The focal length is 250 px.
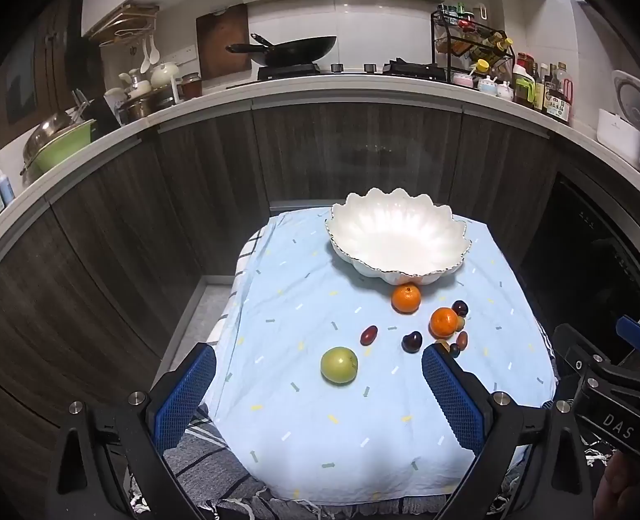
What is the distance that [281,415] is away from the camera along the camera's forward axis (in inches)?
10.93

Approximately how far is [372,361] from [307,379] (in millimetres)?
96

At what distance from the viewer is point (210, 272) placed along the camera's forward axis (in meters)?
1.061

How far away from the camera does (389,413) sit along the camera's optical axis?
0.270m

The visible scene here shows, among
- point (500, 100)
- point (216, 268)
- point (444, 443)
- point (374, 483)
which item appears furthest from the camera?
point (216, 268)

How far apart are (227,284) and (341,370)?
0.932 m

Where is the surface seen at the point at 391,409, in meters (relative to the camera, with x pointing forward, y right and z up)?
(0.274, 0.092, -0.189)

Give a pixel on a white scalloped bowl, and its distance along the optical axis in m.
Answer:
(396, 239), 0.538 m

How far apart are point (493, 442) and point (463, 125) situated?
2.549 feet

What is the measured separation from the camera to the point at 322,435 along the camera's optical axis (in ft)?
0.842

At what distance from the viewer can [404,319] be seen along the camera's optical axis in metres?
0.386

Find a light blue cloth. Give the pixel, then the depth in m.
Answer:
(305, 413), 0.280 m

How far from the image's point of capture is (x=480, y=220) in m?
0.767

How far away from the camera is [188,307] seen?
957 mm

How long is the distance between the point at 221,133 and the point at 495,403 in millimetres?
818

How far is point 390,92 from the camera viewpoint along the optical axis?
551 mm

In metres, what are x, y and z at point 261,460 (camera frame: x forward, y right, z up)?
(0.231, -0.071, -0.241)

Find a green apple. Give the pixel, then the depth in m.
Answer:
(338, 364), 0.295 m

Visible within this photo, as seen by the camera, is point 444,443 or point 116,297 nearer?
point 444,443

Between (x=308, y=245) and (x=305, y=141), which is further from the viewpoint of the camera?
(x=305, y=141)

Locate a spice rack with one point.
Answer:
[469, 44]

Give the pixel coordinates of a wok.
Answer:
(297, 49)
